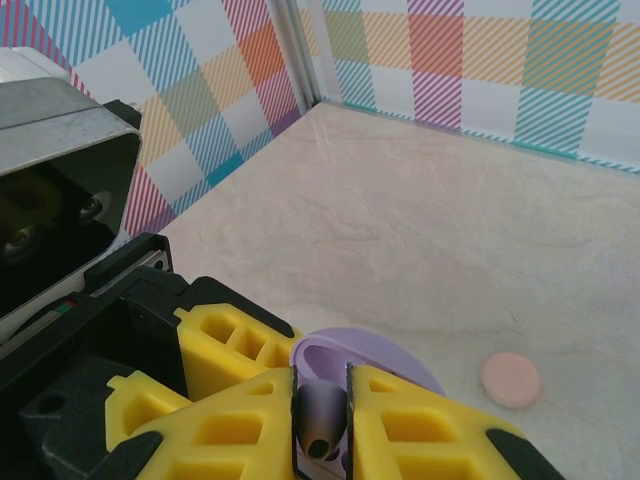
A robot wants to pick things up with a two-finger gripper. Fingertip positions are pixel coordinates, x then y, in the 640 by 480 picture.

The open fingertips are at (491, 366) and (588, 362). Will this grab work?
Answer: No

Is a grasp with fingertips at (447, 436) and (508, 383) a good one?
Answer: No

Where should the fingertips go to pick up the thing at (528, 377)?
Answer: [[471, 367], [552, 398]]

